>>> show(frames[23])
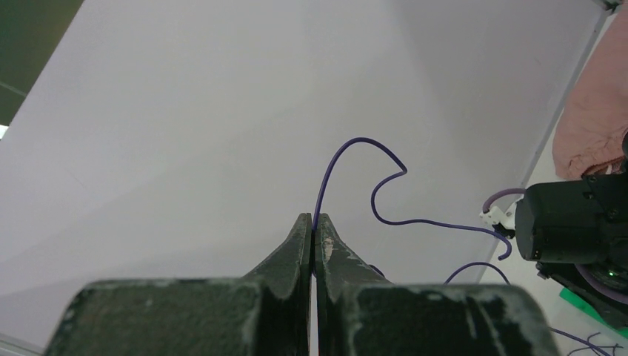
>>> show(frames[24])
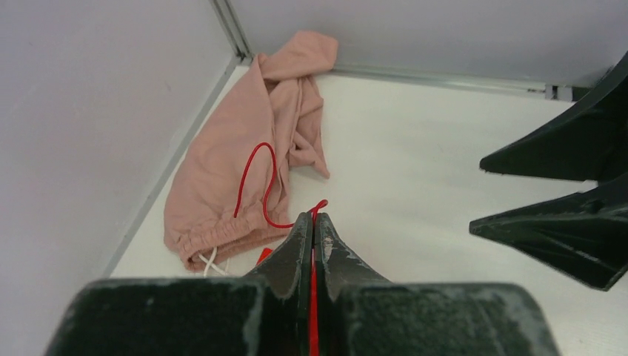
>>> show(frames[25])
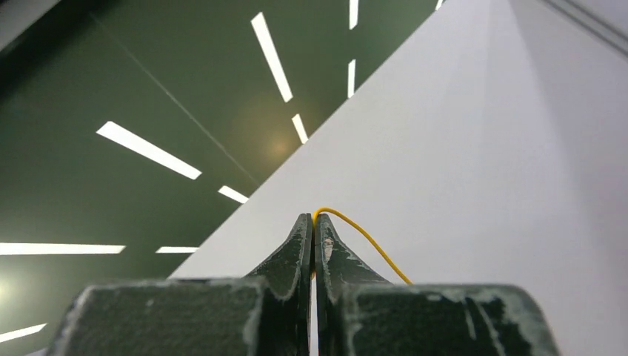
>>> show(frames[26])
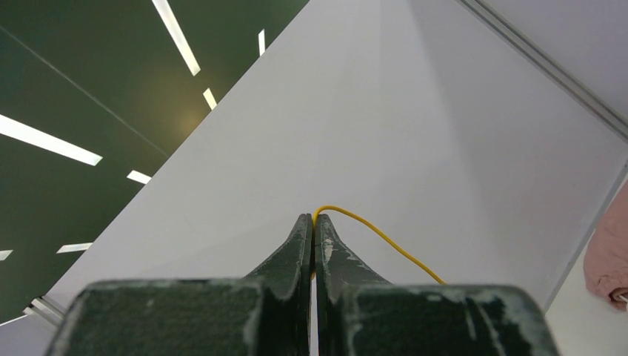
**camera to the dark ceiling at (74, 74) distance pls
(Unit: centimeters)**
178.2cm

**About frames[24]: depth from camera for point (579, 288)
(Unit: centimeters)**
38.8cm

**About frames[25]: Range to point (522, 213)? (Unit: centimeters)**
69.2cm

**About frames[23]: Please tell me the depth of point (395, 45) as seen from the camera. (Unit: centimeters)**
66.7cm

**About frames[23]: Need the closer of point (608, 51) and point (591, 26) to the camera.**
Point (608, 51)

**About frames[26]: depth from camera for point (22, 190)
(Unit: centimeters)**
193.6cm

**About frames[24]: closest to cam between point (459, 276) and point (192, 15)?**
Point (459, 276)

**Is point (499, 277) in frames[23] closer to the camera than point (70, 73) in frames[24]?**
Nope

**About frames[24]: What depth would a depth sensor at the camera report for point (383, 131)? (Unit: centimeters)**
55.3cm

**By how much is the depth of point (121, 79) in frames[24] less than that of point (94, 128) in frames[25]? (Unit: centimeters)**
96.8cm

